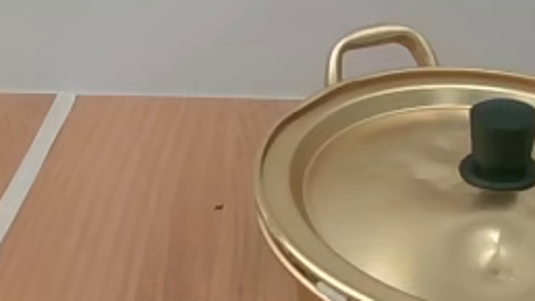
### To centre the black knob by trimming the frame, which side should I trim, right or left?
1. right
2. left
2. left

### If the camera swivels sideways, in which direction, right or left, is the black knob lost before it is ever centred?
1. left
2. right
1. left

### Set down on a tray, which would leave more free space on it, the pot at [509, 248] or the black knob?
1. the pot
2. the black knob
2. the black knob

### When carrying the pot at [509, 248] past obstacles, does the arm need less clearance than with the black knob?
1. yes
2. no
2. no

